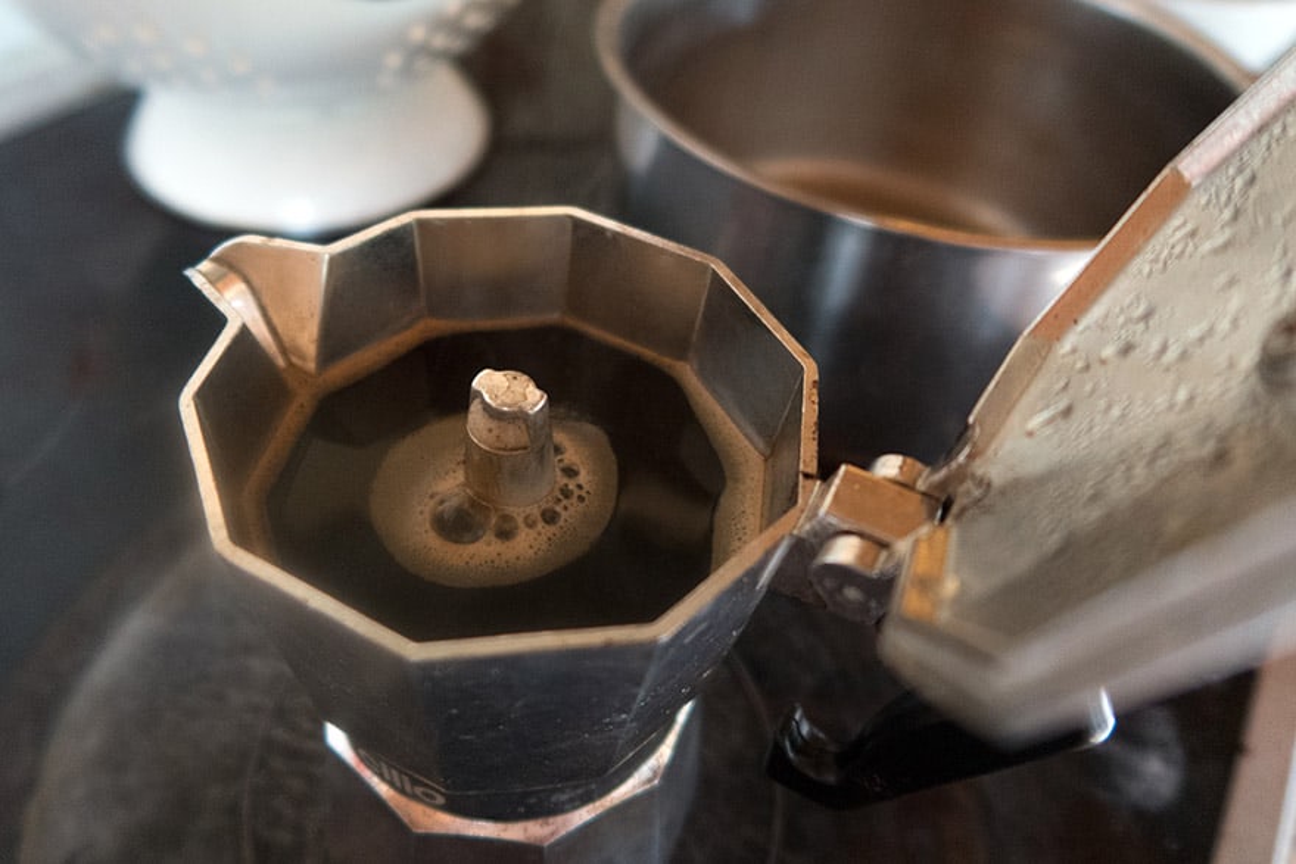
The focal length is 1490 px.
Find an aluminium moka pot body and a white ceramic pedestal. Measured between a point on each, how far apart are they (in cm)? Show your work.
Aluminium moka pot body: at (402, 426), depth ~ 24.3 cm
White ceramic pedestal: at (307, 153), depth ~ 39.1 cm
Gap across the image ~ 8.7 cm
Depth gap = 39.1 - 24.3 = 14.8 cm
Straight-line distance = sqrt(gap across the image**2 + depth gap**2) = sqrt(8.7**2 + 14.8**2) = 17.2 cm
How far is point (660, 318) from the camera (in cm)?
25.0
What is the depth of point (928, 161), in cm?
44.1
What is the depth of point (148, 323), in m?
0.381
